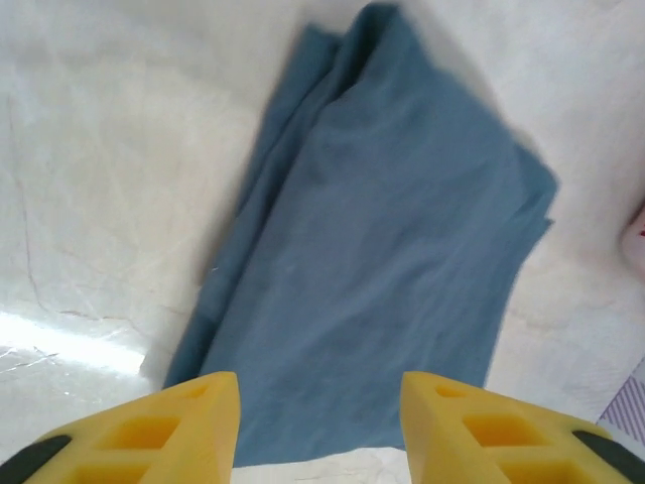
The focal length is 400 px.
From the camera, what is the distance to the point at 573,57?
0.913 ft

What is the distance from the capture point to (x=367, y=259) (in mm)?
205

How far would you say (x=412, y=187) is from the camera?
20.1cm

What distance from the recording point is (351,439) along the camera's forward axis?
0.859 ft

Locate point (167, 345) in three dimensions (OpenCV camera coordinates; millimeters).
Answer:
(-77, 53, 204)

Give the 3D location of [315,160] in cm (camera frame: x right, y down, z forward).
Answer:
(0.0, -3.6, 17.2)

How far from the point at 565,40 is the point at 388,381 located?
0.854ft

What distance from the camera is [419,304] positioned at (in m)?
0.24

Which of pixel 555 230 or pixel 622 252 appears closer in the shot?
pixel 555 230

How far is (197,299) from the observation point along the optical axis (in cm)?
20.1

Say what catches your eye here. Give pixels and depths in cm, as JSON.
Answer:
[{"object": "blue cloth", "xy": [383, 252], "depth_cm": 20.8}]

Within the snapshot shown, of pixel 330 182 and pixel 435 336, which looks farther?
pixel 435 336

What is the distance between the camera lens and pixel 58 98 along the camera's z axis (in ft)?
0.47

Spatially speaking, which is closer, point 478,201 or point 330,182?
point 330,182

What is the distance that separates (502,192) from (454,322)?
0.313 ft

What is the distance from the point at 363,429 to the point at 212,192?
0.18m

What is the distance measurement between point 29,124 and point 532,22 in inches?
11.00

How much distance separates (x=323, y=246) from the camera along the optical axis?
18.9cm
